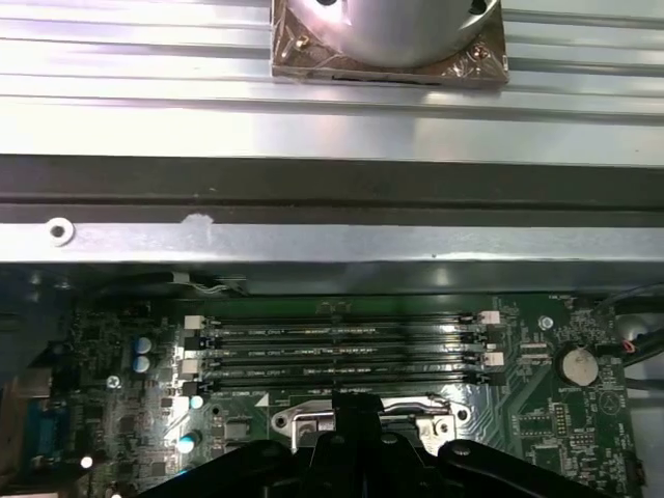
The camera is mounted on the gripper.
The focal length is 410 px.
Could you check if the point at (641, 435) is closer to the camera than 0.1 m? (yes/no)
No
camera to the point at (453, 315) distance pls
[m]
0.223
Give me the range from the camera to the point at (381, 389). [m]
0.214
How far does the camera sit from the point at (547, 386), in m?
0.223
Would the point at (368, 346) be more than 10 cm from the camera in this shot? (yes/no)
Yes
